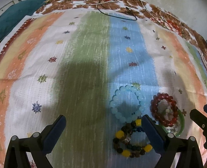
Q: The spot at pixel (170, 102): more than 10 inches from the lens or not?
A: nope
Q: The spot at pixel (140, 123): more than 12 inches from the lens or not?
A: nope
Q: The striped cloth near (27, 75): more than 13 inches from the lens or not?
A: nope
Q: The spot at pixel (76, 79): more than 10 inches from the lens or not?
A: nope
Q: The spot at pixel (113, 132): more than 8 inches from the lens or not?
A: nope
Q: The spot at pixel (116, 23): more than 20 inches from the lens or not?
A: nope
